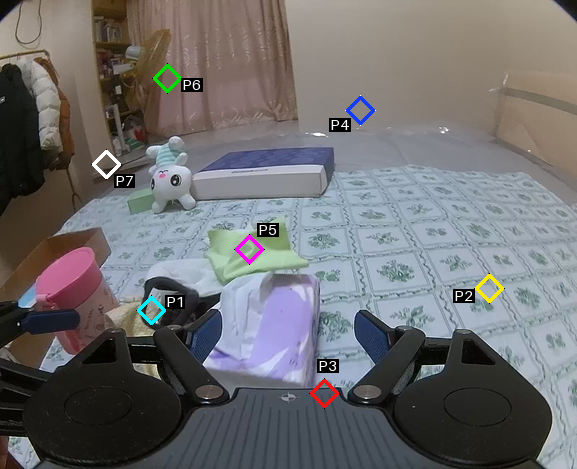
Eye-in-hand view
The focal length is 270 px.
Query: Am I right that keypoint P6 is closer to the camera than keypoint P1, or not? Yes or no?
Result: No.
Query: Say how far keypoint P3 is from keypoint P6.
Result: 255.7 cm.
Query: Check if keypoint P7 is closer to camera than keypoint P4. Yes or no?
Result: No.
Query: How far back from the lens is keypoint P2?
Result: 29.7 cm.
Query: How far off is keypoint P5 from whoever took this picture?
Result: 27.7 cm.
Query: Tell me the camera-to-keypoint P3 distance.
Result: 6.1 cm.
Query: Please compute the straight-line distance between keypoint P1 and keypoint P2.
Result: 43.5 cm.
